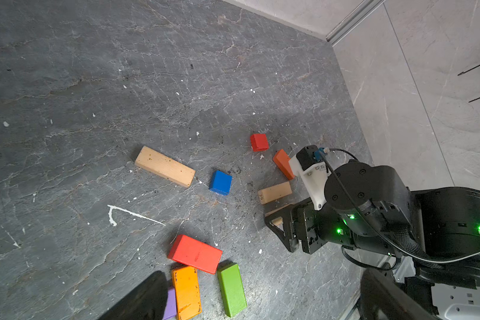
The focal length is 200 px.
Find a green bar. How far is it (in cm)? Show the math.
Position in the image: (228, 273)
Edges: (221, 292), (242, 287)
Span in the image = sqrt((242 - 221)^2 + (292 - 287)^2) = 22 px
Physical span: about 3.2 cm
Depth = focal length * physical span / span in the image = 200 * 3.2 / 22 = 29.1 cm
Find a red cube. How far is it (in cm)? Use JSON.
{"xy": [260, 145], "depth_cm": 39.3}
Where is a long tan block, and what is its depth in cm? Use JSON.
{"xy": [151, 161], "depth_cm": 27.0}
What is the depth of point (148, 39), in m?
0.325
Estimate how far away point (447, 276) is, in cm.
18.9
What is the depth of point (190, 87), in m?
0.349
